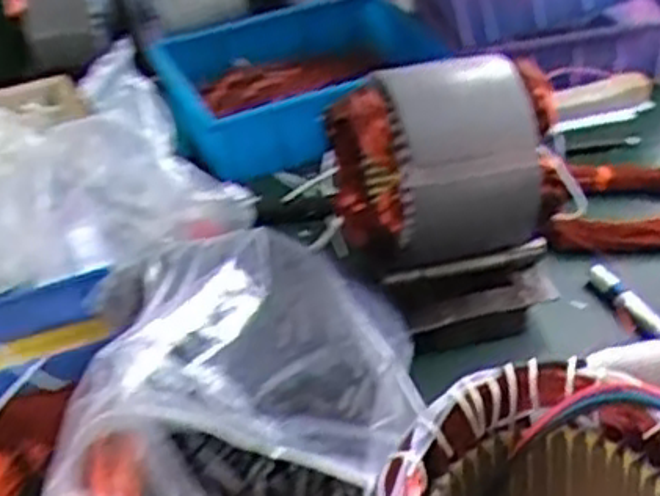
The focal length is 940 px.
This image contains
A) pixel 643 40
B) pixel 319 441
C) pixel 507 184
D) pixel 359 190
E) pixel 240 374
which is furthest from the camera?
pixel 643 40

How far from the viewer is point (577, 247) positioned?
0.90m

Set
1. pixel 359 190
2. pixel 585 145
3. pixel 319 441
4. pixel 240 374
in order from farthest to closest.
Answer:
1. pixel 585 145
2. pixel 359 190
3. pixel 240 374
4. pixel 319 441

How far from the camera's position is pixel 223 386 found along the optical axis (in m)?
0.63

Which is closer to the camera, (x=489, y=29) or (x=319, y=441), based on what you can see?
(x=319, y=441)

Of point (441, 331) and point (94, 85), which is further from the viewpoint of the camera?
point (94, 85)

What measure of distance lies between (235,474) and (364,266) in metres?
0.26

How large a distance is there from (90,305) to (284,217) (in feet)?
0.83

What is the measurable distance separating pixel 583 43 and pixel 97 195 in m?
0.62

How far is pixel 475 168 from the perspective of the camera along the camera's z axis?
2.518ft

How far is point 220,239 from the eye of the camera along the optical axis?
32.71 inches

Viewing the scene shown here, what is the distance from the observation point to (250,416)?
615mm

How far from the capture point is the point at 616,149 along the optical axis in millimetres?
1090

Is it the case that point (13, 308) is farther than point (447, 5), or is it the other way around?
point (447, 5)

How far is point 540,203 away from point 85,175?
0.42 m

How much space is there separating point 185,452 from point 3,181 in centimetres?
35.1

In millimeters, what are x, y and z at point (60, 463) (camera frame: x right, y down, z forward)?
(-169, 135, 597)

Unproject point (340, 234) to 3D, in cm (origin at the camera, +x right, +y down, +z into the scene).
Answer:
(1.2, -1.4, 100.9)

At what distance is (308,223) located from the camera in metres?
1.03

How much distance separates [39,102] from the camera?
1266 millimetres

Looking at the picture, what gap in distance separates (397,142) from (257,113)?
1.460 feet

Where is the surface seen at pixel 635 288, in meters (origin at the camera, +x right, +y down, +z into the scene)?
(0.274, 0.036, 0.832)

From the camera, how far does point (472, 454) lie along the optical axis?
415mm
